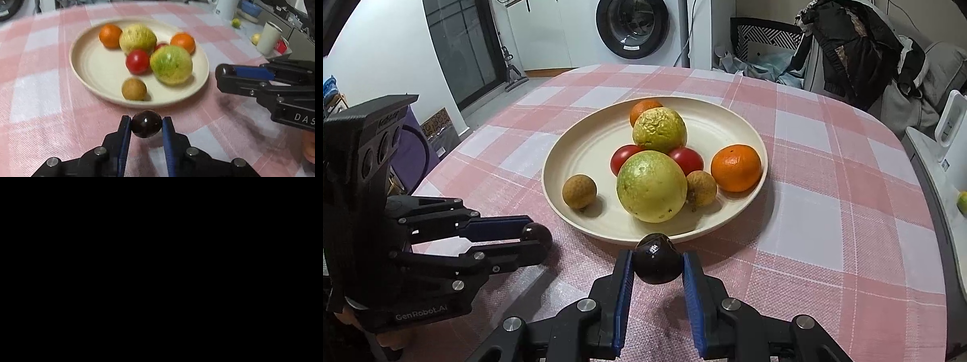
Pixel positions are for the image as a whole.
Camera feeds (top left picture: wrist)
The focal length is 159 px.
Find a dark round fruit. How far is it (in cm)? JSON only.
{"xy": [146, 127], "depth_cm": 12.1}
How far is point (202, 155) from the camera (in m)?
0.07
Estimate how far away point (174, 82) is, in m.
0.20
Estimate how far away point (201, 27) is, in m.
0.37
